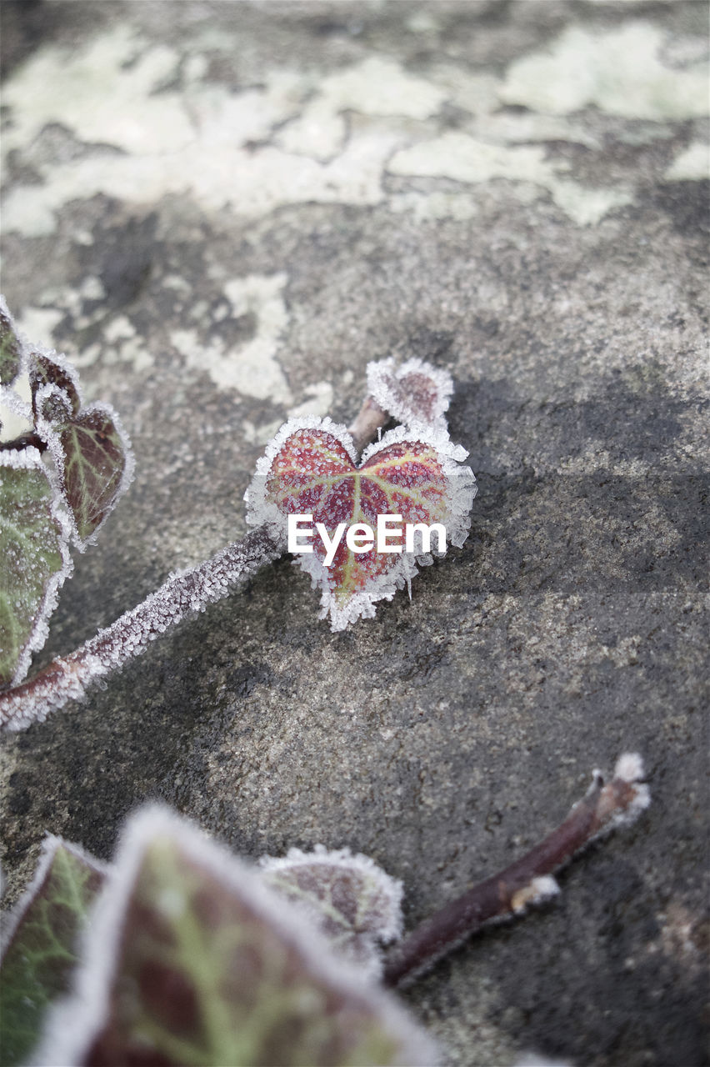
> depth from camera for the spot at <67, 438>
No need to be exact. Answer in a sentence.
The camera is 173 mm from the spot at <67, 438>.
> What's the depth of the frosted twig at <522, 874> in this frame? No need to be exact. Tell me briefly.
149 mm from the camera.
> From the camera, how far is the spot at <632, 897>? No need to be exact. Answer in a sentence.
Its depth is about 148 mm.
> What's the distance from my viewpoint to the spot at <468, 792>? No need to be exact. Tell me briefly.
About 163 mm from the camera.
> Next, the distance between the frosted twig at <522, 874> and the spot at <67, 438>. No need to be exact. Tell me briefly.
Just about 85 mm.
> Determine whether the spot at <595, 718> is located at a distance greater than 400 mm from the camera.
no
